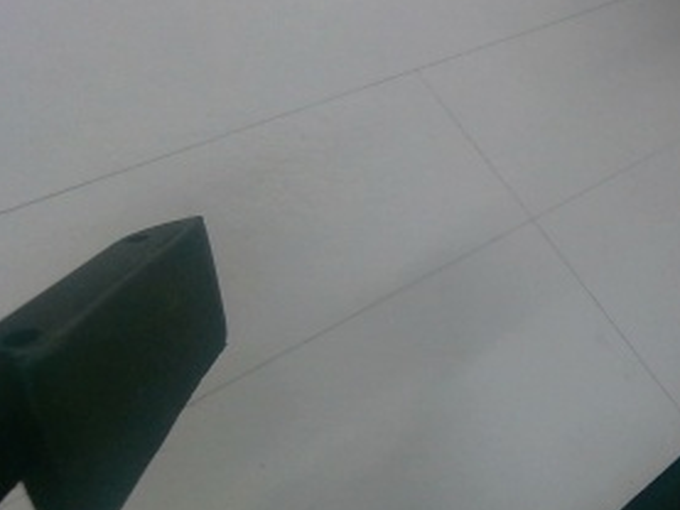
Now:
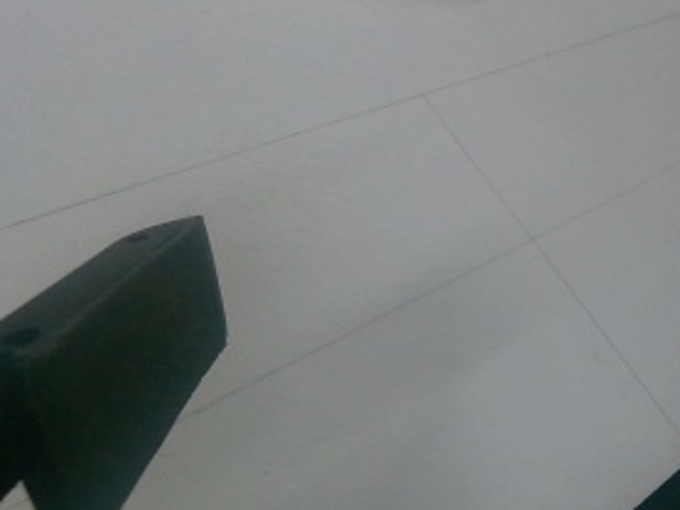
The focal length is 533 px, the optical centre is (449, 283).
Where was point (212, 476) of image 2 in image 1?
[211, 468]
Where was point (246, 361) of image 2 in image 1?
[243, 350]
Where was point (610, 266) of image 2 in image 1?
[611, 248]
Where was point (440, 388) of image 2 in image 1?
[442, 375]
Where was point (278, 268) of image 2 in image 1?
[274, 254]
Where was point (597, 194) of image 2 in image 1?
[598, 176]
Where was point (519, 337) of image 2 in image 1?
[521, 322]
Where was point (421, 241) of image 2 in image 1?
[419, 225]
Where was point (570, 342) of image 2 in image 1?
[573, 326]
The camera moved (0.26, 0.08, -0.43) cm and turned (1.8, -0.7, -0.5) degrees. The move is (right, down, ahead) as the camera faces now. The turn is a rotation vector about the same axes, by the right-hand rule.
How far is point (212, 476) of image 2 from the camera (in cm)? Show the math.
Same point in image 1: (211, 468)
Lens distortion: small
With the camera's turn undone = (211, 468) rotated by (-1.8, 0.7, 0.5) degrees = (214, 484)
Shift in y = 484 − 476 = 8 px, too small to triangulate
Depth ≈ 16.1 cm
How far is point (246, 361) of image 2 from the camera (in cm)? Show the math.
Same point in image 1: (243, 350)
Lens distortion: small
With the camera's turn undone = (243, 350) rotated by (-1.8, 0.7, 0.5) degrees = (249, 365)
Shift in y = 365 − 361 = 4 px, too small to triangulate
Depth ≈ 17.9 cm
